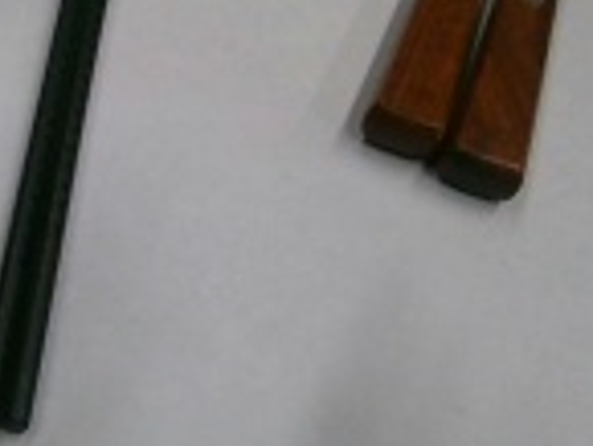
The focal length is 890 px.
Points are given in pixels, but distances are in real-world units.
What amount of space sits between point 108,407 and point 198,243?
1.50 inches

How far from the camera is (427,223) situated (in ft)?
0.607

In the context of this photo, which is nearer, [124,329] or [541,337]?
[124,329]

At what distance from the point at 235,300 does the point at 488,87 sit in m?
0.075

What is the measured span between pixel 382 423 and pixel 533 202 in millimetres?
65

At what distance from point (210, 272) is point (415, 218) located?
45 millimetres

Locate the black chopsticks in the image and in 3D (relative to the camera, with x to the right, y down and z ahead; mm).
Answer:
(59, 104), at (-48, -24, 175)

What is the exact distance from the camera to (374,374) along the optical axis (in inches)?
6.30

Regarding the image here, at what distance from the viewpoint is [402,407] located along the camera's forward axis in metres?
0.158

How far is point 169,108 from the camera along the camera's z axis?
0.616ft

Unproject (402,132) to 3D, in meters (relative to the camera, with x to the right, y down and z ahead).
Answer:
(0.021, -0.018, 0.187)

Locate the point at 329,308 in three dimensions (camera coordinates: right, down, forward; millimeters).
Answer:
(5, 16, 166)

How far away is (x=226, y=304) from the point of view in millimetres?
161

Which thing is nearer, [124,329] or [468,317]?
[124,329]

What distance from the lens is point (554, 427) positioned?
163 millimetres

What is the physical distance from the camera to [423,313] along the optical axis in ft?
0.561

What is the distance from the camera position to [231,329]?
15.8 cm
